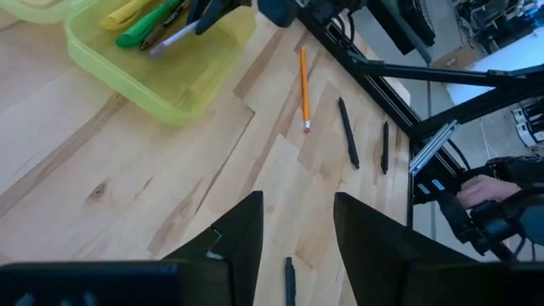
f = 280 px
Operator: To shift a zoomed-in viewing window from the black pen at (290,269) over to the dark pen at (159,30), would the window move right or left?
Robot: Left.
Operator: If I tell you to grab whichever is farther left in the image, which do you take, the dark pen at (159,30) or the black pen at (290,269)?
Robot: The dark pen.
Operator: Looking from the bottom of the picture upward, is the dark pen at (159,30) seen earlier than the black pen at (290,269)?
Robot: No.
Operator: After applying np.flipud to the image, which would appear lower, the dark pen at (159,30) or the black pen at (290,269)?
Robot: The dark pen.
